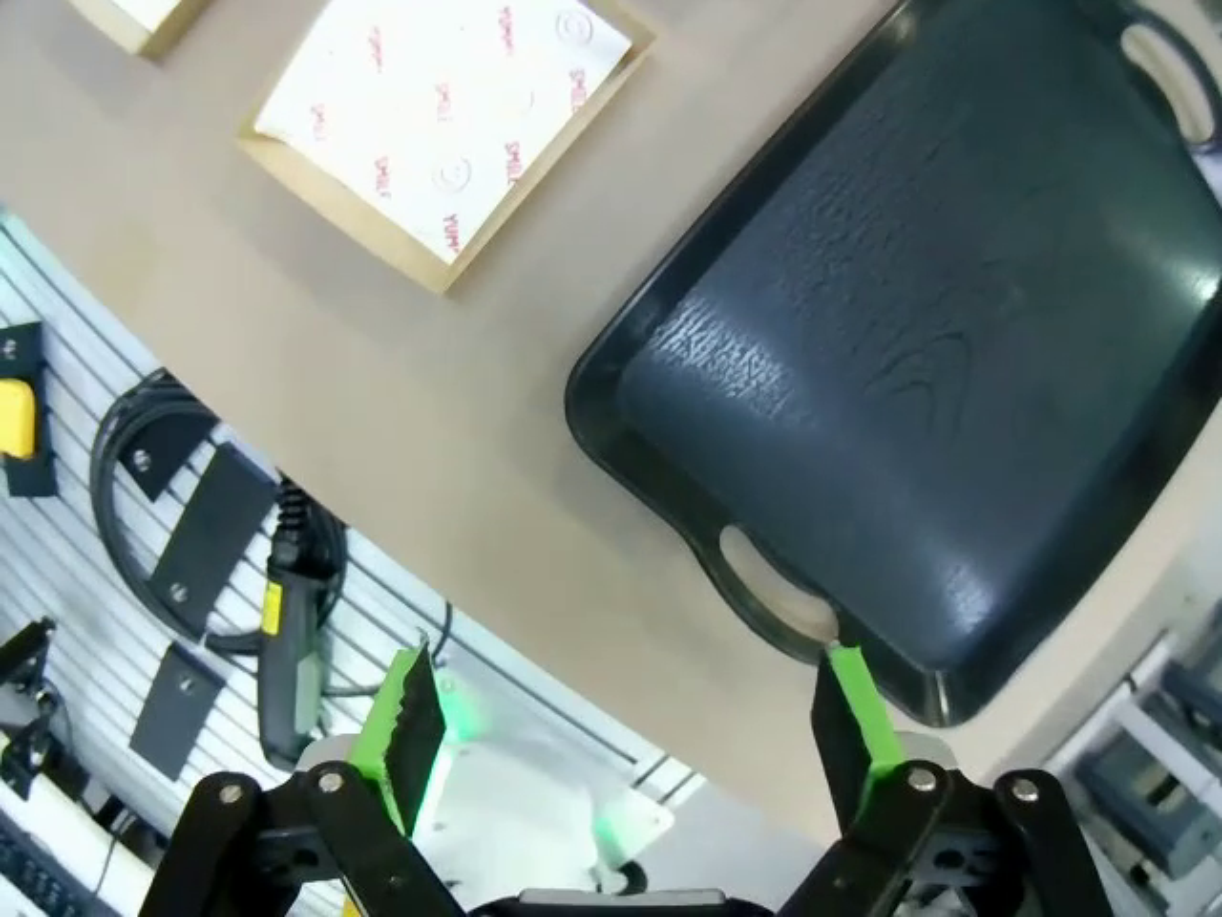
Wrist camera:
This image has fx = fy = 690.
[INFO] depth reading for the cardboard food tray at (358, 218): 0.279 m
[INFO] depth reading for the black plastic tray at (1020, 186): 0.287 m
